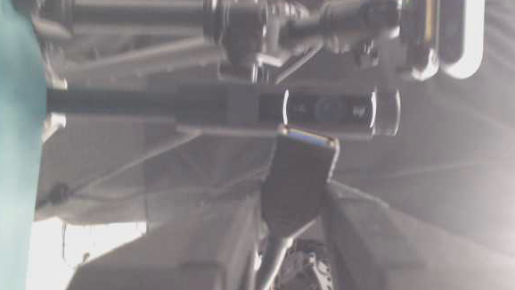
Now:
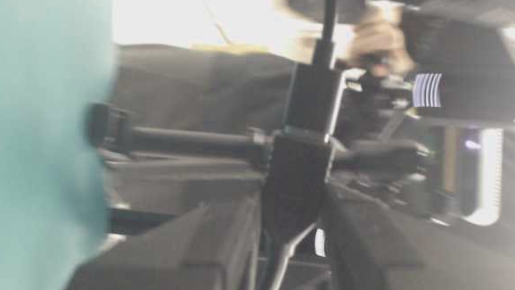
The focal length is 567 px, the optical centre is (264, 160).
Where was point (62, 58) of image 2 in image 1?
out of view
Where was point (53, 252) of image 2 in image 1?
out of view
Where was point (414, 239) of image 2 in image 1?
on the gripper
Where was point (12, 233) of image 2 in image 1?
out of view
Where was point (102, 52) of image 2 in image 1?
out of view
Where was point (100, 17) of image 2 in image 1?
out of view
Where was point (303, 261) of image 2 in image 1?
[266, 134]
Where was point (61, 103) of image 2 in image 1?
out of view
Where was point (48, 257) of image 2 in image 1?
out of view
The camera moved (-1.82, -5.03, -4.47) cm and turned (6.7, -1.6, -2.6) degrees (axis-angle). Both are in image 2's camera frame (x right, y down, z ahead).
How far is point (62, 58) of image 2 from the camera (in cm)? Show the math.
Same point in image 1: out of view, so can't triangulate
Depth ≈ 38.7 cm
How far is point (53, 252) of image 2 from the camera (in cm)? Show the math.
Same point in image 1: out of view, so can't triangulate
Depth ≈ 39.6 cm
